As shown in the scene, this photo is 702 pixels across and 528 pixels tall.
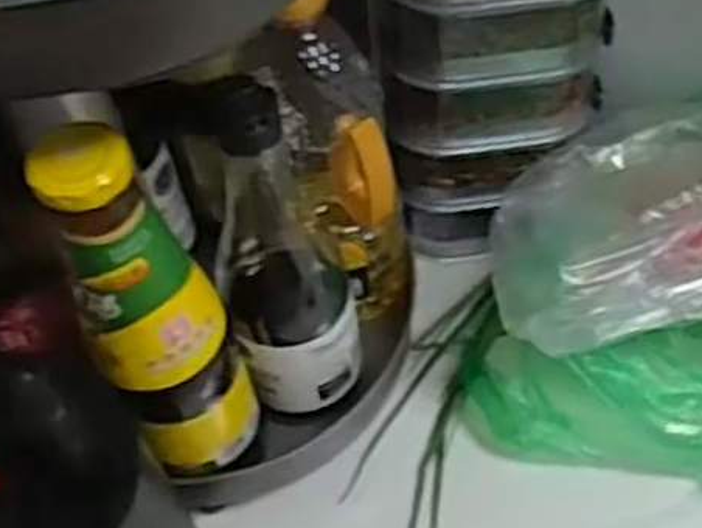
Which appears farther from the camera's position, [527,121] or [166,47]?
[527,121]

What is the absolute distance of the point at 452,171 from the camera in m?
0.693

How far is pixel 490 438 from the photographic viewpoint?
2.144 feet

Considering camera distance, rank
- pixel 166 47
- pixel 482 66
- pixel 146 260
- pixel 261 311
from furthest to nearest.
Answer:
pixel 482 66, pixel 261 311, pixel 146 260, pixel 166 47

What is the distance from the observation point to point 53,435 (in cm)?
40.4

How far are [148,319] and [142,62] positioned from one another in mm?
130

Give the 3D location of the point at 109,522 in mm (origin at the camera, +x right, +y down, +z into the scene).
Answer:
(-93, 100, 425)

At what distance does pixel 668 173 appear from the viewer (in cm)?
66.9

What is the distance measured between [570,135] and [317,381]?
0.777 ft

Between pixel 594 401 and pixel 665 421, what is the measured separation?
0.146 feet

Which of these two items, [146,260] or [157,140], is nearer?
[146,260]

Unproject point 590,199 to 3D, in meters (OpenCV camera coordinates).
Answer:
(0.155, -0.042, 0.675)

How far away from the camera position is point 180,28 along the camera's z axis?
385mm

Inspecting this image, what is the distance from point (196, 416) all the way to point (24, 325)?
96 mm

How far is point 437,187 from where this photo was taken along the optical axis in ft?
2.325

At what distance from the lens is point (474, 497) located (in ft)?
2.110

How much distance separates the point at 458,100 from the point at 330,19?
14.0 cm

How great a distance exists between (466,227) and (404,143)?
98 mm

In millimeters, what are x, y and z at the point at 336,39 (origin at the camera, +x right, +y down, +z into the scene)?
(-7, -114, 539)

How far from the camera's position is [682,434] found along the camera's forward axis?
617 millimetres

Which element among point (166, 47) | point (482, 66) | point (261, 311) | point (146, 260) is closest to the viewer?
point (166, 47)

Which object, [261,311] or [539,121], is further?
[539,121]

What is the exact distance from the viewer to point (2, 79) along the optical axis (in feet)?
1.212
